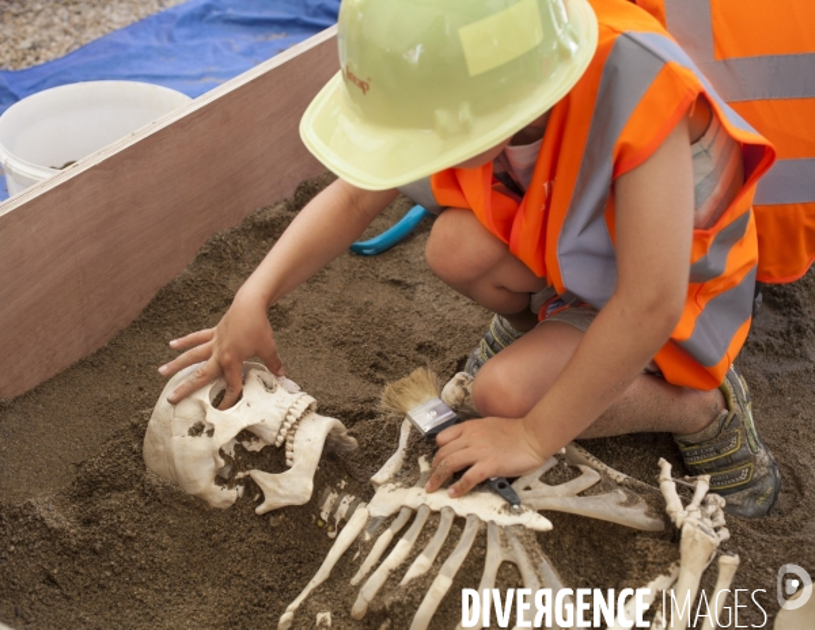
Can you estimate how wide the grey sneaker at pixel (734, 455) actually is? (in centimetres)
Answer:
Close to 7.7 cm.
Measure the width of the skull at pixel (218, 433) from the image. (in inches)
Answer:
roughly 5.0 in
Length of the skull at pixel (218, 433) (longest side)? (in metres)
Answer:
I make the skull at pixel (218, 433) about 0.181 m.
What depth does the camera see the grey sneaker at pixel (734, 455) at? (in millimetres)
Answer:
Depth: 1247 mm.
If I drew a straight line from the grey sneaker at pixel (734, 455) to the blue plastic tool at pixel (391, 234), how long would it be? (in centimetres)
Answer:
That's roughly 53.3 cm.
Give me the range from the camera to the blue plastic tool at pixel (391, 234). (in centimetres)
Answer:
Roughly 160.0 cm.
